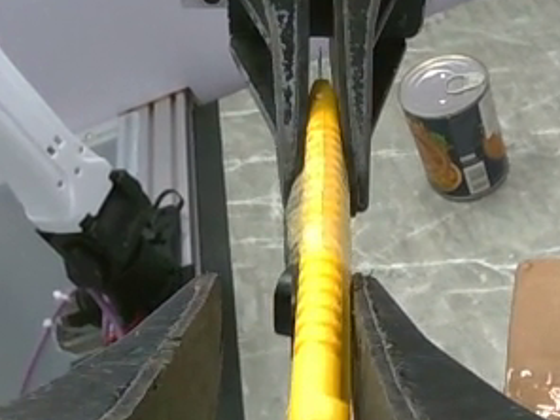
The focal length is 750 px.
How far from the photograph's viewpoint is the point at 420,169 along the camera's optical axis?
69.8cm

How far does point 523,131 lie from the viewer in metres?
0.678

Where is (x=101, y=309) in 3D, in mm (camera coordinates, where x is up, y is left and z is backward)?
(-92, 165, -700)

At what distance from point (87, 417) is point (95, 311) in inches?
26.12

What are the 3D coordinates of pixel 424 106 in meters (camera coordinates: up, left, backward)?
(0.082, -0.116, -0.589)

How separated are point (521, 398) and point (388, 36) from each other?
16.6cm

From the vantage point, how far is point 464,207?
2.132 ft

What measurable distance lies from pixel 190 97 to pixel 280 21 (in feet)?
2.481

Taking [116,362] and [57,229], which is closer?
[116,362]

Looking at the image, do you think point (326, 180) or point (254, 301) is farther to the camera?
point (254, 301)

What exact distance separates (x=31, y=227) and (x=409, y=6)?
2.394ft

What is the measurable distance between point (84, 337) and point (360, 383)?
648mm

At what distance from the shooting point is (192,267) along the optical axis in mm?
729

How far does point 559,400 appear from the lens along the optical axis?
0.293 meters

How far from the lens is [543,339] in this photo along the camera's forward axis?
12.29 inches

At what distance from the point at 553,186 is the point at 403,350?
22.57 inches

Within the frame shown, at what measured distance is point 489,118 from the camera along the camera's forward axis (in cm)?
59.9

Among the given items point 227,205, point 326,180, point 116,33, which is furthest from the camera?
point 116,33

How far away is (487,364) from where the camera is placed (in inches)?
21.72

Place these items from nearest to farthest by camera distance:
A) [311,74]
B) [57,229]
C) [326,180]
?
[326,180]
[311,74]
[57,229]

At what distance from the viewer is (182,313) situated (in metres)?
0.119

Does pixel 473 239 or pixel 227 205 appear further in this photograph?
pixel 227 205

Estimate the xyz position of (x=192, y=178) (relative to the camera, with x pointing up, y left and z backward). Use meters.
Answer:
(0.034, 0.095, -0.817)
